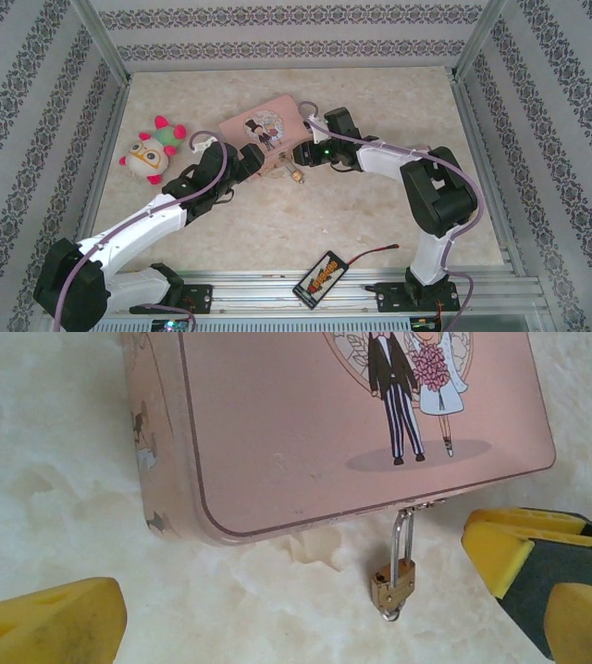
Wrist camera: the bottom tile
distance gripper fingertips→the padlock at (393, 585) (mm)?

185

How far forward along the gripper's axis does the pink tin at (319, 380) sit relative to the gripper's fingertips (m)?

0.101

